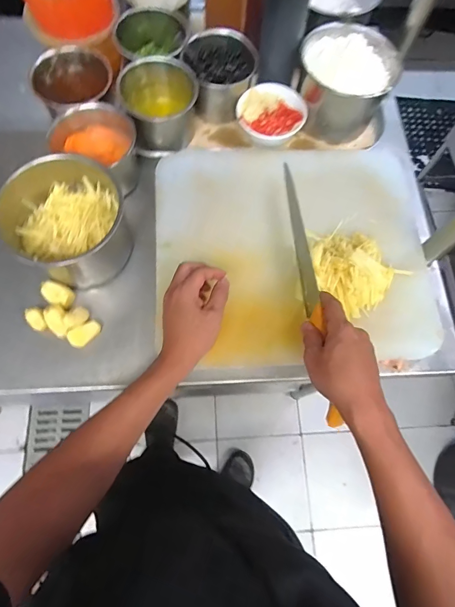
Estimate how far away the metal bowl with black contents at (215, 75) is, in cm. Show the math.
Edges: (218, 28), (218, 124)
True size ~ 16.0 cm
Apparent size = 124 - 28 = 96 px
Focal length ~ 370 px
Distance = focal length * true size / apparent size = 370 * 16.0 / 96 = 61.7 cm
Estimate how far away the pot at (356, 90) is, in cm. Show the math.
Edges: (340, 22), (340, 143)
True size ~ 19.7 cm
Apparent size = 143 - 22 = 121 px
Distance = focal length * true size / apparent size = 370 * 19.7 / 121 = 60.2 cm
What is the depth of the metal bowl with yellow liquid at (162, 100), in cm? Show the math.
Edges: (156, 56), (156, 156)
True size ~ 15.9 cm
Apparent size = 156 - 56 = 100 px
Distance = focal length * true size / apparent size = 370 * 15.9 / 100 = 58.8 cm
